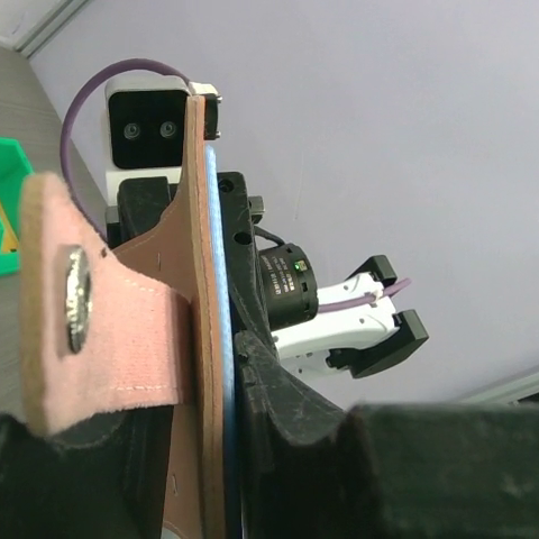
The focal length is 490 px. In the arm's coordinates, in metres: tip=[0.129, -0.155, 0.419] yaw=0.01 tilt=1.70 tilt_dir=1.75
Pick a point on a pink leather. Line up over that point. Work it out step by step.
Pink leather: at (121, 375)
Spot straight below the gripper: left of the image
Gap right in the image ≈ -0.049 m (as if seen from straight overhead; perspective puts the point's pixel right of the landing spot)
Gap up in the image ≈ -0.064 m
Image right, in the arm's axes = (cos(yaw), sin(yaw)) = (cos(0.01), sin(0.01)) = (1.000, 0.010)
Image up, in the arm's axes = (-sin(yaw), cos(yaw)) = (-0.010, 1.000)
Move = gap right × image right + gap up × image up = -0.049 × (1.000, 0.010) + (-0.064) × (-0.010, 1.000) = (-0.048, -0.064) m
Goal = tip + move = (0.129, -0.155) + (-0.048, -0.064) = (0.081, -0.219) m
Length of the move = √((-0.048)² + (-0.064)²) = 0.080 m
Lined up to begin with (within 0.02 m)? 0.080 ≥ 0.02, so no
